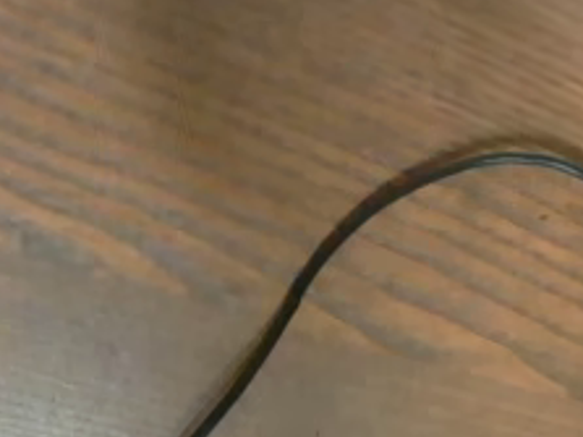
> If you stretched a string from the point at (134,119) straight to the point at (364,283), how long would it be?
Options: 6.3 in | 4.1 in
4.1 in
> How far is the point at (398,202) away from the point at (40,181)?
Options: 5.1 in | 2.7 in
5.1 in
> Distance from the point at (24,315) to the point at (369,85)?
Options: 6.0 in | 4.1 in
6.0 in
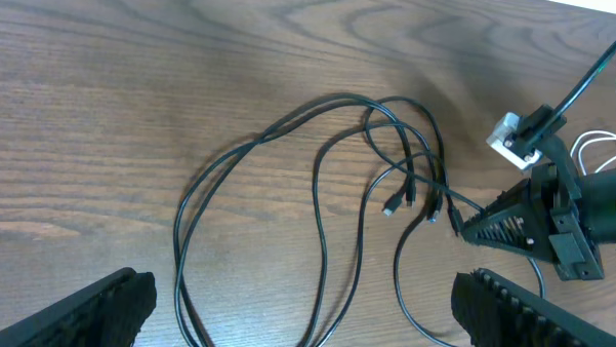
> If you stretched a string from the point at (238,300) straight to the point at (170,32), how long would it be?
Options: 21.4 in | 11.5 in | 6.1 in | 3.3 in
11.5 in
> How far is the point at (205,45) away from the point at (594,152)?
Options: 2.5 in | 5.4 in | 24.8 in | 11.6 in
24.8 in
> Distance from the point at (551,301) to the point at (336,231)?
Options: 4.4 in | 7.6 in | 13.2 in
13.2 in
